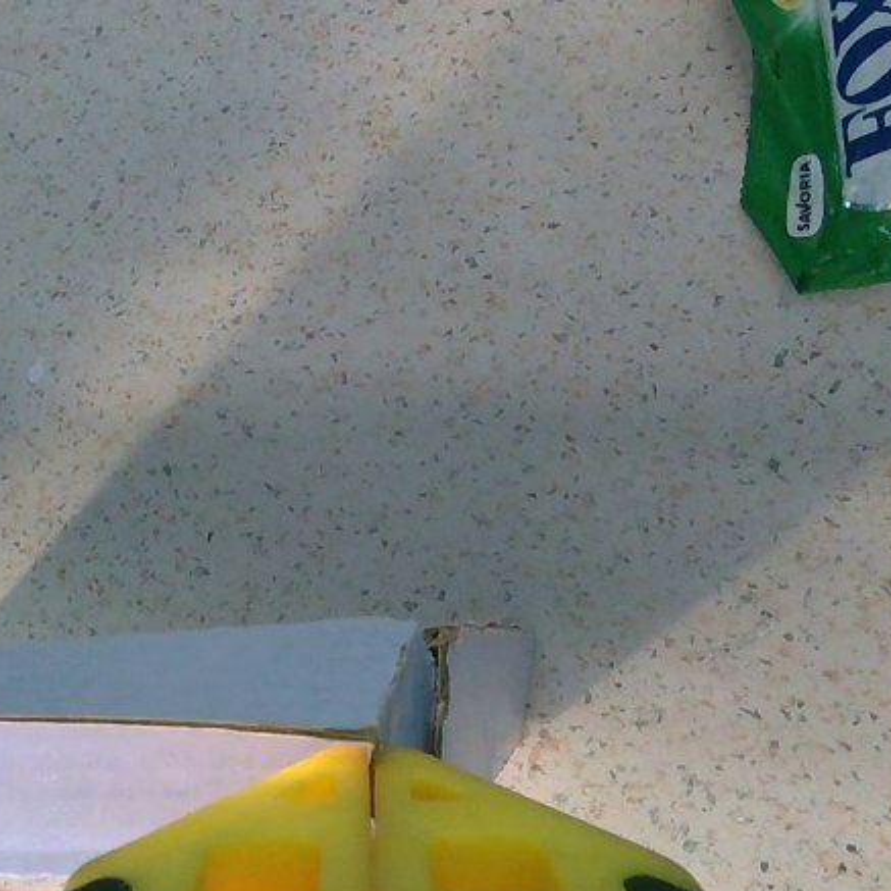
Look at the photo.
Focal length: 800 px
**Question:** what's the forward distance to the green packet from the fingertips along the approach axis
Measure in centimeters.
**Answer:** 17 cm

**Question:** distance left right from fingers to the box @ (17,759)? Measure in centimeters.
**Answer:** Left 5 cm

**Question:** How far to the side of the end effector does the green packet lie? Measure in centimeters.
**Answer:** Right 14 cm

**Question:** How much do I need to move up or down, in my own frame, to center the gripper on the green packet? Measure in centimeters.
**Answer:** Up 6 cm

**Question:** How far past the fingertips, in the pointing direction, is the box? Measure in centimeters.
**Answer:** 1 cm

